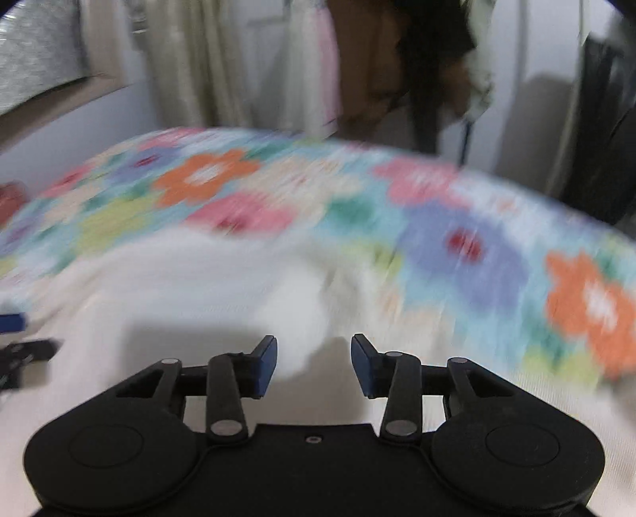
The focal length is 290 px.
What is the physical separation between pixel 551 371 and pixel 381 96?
2.334 ft

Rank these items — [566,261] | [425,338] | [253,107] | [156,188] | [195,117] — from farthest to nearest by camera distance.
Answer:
[253,107]
[195,117]
[156,188]
[566,261]
[425,338]

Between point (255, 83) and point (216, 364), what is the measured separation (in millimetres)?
1345

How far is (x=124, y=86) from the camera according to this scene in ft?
2.807

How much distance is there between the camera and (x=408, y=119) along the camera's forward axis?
2.178ft

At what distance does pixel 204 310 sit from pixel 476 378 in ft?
0.772

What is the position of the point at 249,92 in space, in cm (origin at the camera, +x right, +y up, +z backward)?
(-26.2, 80.3, -108.6)

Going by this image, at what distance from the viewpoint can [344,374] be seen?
0.213 meters

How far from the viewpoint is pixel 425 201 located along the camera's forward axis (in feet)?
1.210

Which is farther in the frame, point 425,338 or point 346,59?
point 346,59

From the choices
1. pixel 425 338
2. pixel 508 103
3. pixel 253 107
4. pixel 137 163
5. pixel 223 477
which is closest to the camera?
pixel 223 477

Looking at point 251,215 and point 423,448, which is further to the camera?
point 251,215

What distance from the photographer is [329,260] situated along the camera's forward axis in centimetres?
29.8

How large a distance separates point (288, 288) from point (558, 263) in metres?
0.339

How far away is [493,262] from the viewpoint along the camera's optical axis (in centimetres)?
29.0

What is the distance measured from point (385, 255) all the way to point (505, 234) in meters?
0.178

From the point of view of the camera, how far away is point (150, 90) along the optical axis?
0.972 meters

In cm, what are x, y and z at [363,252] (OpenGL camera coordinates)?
(5.5, 2.7, -30.6)

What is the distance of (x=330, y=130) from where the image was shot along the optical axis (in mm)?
731

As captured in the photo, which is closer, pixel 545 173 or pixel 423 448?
pixel 423 448

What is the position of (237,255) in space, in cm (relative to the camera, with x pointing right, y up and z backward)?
(-7.8, 2.5, -31.1)

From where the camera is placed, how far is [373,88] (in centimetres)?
63.6

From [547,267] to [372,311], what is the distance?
0.239 metres
